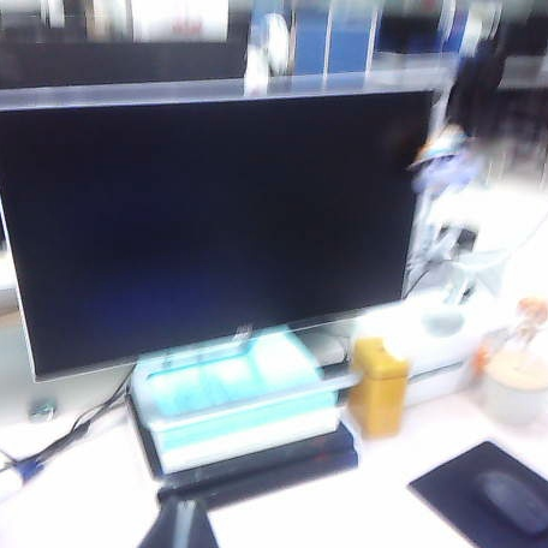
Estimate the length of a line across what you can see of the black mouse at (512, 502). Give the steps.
Physical size ≈ 5.7 cm
Endpoints: (501, 517), (527, 484)
Size in pixels = √((527 − 501)² + (517 − 484)²) = 42 px
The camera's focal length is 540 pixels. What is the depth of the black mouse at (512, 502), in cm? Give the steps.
Depth = focal length × physical size / size in pixels = 540 × 5.7 / 42 = 73.3 cm
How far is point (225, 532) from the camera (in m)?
0.683
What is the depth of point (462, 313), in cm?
89.8
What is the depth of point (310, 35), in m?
3.990
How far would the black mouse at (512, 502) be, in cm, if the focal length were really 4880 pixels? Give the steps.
Depth = focal length × physical size / size in pixels = 4880 × 5.7 / 42 = 662.3 cm
